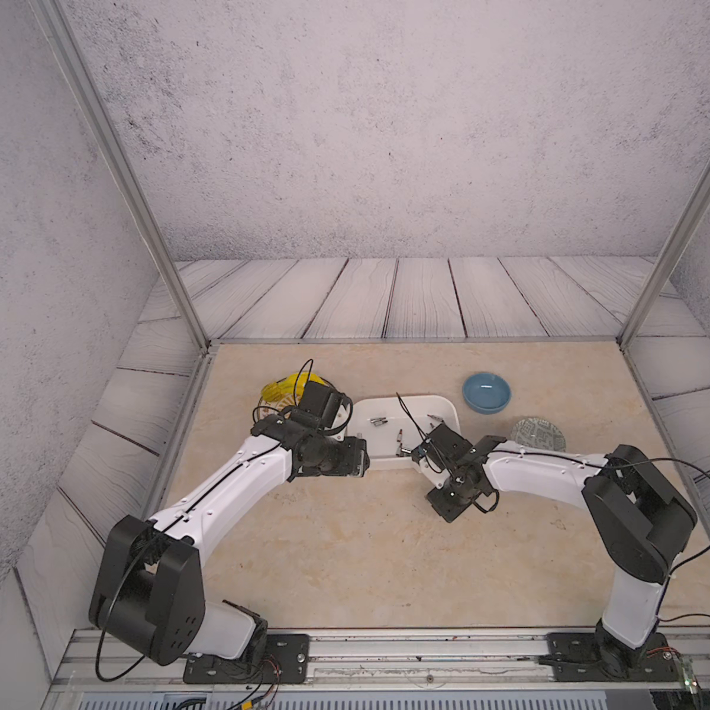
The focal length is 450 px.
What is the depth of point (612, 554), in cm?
51.3
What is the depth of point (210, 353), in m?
1.252
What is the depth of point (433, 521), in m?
0.904
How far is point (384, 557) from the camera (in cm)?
86.2
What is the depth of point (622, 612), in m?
0.602
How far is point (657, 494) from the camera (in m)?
0.502
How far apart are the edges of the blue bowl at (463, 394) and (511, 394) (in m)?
0.115
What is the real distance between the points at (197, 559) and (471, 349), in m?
0.929
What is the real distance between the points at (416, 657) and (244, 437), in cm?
49.2
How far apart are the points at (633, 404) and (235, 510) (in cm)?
97.6
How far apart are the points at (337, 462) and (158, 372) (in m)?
0.571
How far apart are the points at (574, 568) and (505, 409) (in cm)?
36.4
